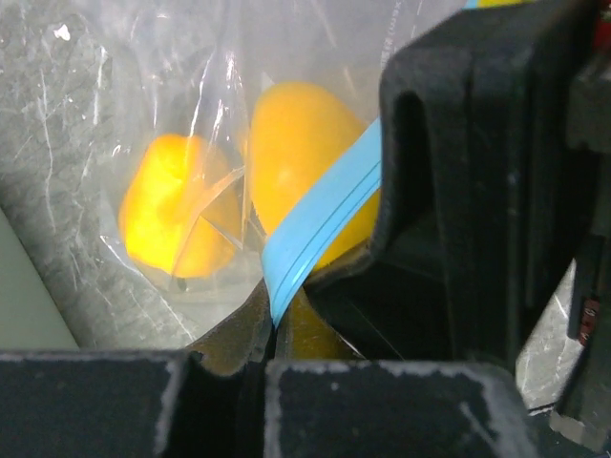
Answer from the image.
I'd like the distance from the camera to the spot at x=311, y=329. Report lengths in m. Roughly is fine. approx. 0.09 m
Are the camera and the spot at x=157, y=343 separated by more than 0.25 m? yes
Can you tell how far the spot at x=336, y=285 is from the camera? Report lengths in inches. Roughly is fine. approx. 4 in
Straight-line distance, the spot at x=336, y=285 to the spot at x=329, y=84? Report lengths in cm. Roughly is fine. approx. 22 cm
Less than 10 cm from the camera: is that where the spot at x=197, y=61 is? no
